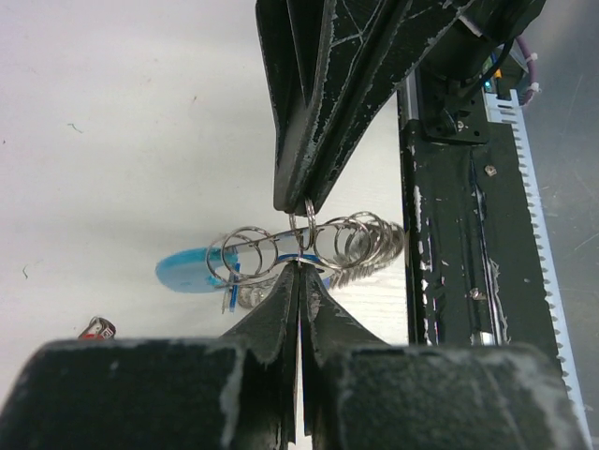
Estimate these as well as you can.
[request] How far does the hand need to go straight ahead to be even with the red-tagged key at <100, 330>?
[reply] Still 3.1 cm.
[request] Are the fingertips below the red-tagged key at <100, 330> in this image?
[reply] No.
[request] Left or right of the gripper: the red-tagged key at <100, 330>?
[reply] For the red-tagged key at <100, 330>, it's left.
